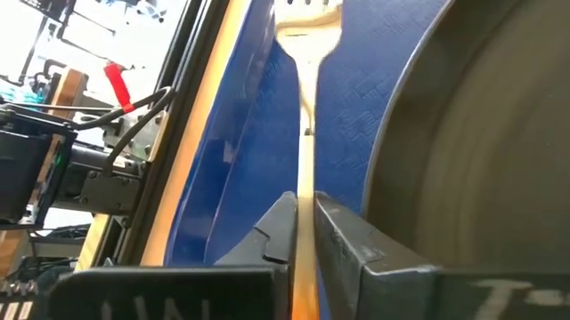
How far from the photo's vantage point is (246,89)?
0.216 meters

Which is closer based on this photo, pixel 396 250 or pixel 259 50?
pixel 396 250

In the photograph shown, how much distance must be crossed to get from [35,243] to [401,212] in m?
1.381

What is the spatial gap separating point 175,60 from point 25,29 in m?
3.546

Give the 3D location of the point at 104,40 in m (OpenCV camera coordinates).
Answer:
(-1.926, -1.280, 3.076)

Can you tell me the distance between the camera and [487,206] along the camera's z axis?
9.1 centimetres

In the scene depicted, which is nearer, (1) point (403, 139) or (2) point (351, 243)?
(2) point (351, 243)

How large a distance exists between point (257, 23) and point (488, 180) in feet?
0.594

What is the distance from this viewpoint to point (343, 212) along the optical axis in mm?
87

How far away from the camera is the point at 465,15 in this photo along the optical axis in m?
0.096

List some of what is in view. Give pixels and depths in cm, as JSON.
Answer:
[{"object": "plate", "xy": [481, 133], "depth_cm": 9.5}]

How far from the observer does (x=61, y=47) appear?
2890 millimetres

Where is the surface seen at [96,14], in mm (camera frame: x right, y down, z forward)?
(-1969, -1523, 3008)

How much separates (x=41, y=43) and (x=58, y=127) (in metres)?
3.552

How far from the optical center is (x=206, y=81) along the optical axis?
0.892ft

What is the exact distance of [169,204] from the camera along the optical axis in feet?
0.873

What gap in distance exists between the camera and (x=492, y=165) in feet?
0.304

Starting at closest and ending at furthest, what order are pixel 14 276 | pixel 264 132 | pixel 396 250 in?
pixel 396 250 → pixel 264 132 → pixel 14 276
